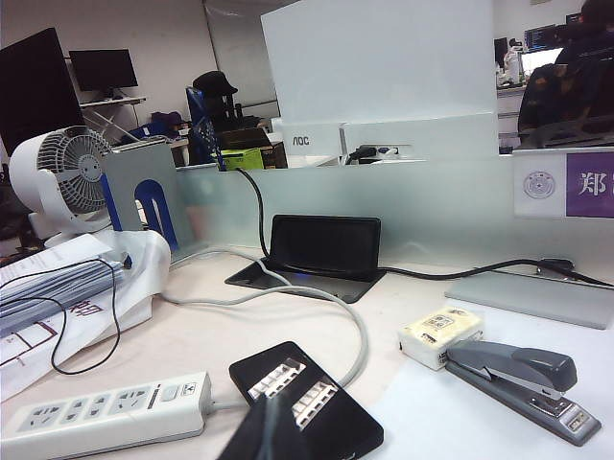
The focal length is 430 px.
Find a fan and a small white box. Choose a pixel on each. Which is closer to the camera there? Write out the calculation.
Fan: at (56, 167), depth ≈ 95.0 cm
Small white box: at (427, 337), depth ≈ 45.3 cm
Depths: 45.3 < 95.0
Answer: small white box
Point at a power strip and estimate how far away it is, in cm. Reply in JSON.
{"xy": [160, 411], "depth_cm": 40.8}
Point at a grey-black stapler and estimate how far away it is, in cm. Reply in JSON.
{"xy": [528, 379], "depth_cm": 36.2}
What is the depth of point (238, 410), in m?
0.440
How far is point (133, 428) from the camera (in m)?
0.407
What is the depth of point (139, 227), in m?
0.903
